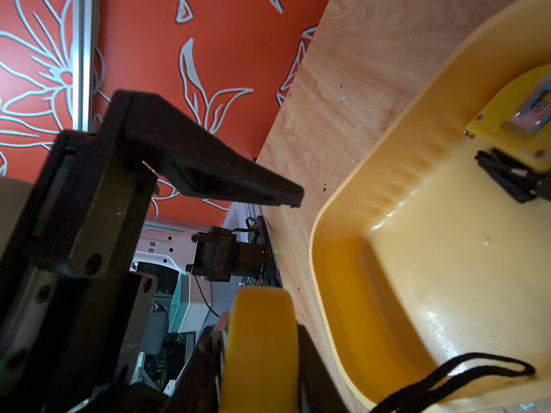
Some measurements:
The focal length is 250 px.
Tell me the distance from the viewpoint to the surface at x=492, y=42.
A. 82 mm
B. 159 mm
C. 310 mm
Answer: B
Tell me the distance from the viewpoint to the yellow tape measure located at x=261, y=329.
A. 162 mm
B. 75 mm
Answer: B
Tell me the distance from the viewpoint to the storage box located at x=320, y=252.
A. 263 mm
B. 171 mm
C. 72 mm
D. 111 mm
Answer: A
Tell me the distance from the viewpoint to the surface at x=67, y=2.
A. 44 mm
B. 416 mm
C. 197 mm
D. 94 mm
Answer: B
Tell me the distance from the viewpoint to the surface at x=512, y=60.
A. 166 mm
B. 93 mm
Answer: A
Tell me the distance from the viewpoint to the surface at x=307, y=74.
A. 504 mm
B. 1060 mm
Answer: A
